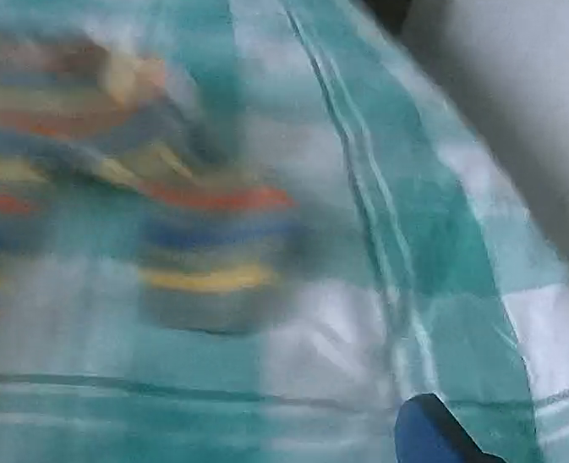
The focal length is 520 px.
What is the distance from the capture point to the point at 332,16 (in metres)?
0.642

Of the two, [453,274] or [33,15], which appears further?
[33,15]

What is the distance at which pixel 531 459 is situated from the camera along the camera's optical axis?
9.31 inches

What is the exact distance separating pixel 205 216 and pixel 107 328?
3.83 inches

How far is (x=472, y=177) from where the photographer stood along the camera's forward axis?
15.84 inches

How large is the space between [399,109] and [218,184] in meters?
0.219

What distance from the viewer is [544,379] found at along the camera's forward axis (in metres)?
0.276

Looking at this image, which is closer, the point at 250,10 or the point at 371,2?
the point at 250,10

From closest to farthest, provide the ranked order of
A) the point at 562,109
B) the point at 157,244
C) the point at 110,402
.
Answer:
the point at 110,402 → the point at 157,244 → the point at 562,109

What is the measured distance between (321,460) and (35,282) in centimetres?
16.3

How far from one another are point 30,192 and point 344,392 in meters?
0.206

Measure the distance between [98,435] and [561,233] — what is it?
121.7cm

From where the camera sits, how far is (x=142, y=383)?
0.217 m

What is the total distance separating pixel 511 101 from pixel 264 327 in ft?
4.405

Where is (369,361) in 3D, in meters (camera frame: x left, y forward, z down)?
(-0.046, 0.261, 0.066)

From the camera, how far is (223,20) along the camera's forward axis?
1.773 feet

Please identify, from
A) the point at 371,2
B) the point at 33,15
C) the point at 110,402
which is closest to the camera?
the point at 110,402

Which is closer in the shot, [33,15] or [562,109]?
[33,15]

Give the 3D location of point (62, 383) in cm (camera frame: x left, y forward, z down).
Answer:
(9.5, 20.4, 6.7)

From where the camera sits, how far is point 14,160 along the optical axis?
0.286m

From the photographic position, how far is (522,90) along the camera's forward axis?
1307mm

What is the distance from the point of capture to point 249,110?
1.315 feet

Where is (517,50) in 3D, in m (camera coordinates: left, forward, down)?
(-0.684, 1.318, -0.503)
